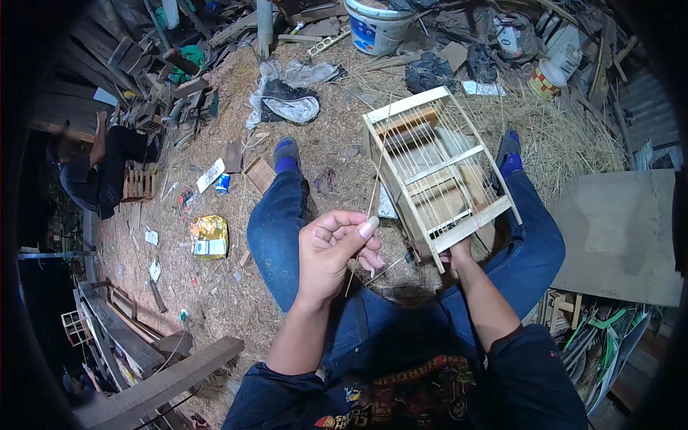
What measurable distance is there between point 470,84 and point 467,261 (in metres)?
0.85

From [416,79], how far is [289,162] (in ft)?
2.09

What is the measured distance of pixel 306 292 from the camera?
0.854 ft

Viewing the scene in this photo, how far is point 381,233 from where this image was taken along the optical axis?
2.734ft

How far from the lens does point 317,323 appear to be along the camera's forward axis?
296 millimetres

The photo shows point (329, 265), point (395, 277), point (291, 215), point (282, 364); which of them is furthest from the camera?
point (395, 277)

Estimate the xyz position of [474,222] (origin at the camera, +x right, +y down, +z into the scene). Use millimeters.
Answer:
(239, 3, 385)

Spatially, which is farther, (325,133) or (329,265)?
(325,133)

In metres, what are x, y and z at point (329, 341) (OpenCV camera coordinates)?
(-0.054, 0.274, 0.452)

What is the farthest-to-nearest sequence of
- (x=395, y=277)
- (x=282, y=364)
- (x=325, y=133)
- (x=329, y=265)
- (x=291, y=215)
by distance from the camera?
(x=325, y=133)
(x=395, y=277)
(x=291, y=215)
(x=282, y=364)
(x=329, y=265)

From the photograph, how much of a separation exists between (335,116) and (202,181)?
2.574 feet

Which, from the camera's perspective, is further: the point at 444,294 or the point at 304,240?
the point at 444,294

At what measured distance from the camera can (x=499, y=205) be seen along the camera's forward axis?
38.0 cm

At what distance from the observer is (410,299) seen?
1.980 feet

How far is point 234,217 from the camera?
0.97 m

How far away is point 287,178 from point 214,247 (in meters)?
0.61

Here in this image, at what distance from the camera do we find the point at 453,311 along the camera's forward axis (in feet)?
1.46

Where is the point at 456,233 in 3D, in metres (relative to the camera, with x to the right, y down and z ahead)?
(0.198, 0.024, 0.389)

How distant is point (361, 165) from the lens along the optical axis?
2.841 feet

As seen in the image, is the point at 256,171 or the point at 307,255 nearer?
the point at 307,255

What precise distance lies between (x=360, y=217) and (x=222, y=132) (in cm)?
108.3

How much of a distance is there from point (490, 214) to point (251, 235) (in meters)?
0.49

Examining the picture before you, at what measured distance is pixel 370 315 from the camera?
0.47 m
